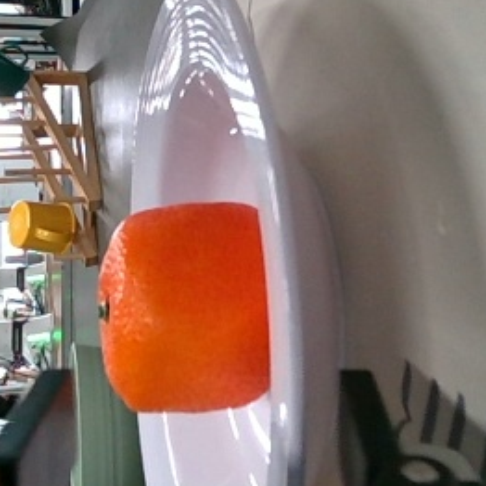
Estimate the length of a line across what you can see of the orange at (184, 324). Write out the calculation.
Actual size ≈ 6.2 cm
Edges: (180, 205), (187, 413)
Size in pixels = √((187 − 180)² + (413 − 205)²) = 208 px
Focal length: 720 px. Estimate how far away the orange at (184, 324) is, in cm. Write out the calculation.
Distance = focal length × actual size ÷ size in pixels = 720 × 6.2 ÷ 208 = 21.5 cm
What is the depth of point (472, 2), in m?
0.14
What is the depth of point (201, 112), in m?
0.27
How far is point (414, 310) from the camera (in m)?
0.16
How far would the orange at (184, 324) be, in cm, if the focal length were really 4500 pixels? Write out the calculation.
Distance = focal length × actual size ÷ size in pixels = 4500 × 6.2 ÷ 208 = 134.1 cm
